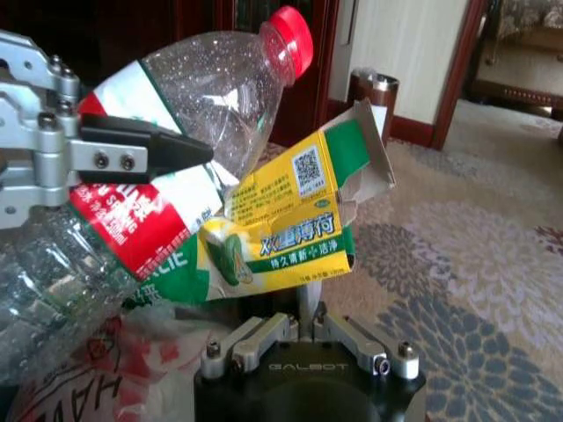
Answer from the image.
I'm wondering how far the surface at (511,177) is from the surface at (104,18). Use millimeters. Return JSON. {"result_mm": 2058}
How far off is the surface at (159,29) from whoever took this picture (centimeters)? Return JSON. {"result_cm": 126}
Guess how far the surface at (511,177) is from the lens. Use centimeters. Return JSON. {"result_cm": 140}
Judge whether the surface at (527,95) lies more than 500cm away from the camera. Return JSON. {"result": false}
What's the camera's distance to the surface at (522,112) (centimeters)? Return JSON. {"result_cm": 273}
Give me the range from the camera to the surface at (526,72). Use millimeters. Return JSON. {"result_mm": 2594}
